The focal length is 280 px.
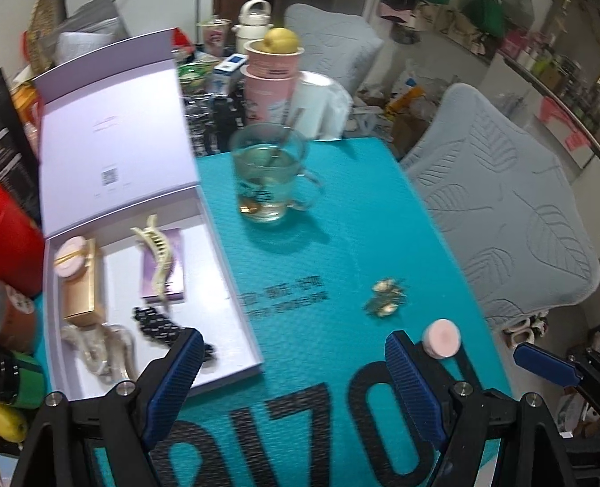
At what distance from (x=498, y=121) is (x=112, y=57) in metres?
0.642

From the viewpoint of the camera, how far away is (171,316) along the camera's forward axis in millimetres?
275

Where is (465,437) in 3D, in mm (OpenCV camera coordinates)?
(44, 49, 48)

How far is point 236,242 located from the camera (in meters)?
0.341

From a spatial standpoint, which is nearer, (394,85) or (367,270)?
(367,270)

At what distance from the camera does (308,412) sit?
24.6 cm

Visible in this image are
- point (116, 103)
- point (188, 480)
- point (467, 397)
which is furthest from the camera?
point (116, 103)

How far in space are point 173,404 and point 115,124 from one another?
1.163 feet

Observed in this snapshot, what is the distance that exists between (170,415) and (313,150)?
439 mm

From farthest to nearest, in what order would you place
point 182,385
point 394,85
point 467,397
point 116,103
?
point 394,85 > point 116,103 > point 182,385 > point 467,397

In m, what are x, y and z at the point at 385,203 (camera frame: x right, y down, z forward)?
(0.135, -0.064, 0.417)

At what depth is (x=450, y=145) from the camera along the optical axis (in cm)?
45.1

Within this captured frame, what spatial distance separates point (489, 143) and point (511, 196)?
105mm

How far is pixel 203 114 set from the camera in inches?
19.38

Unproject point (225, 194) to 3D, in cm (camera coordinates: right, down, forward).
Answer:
(-10.5, -7.0, 37.8)

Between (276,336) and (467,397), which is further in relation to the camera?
(276,336)

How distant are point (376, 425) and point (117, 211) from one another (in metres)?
0.387

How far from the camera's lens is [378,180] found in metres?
0.439

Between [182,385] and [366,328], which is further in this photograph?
[366,328]

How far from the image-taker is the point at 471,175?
0.422 metres

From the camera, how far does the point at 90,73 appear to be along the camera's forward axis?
25.1cm

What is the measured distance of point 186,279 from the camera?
0.301m

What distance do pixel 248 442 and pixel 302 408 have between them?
0.067 m
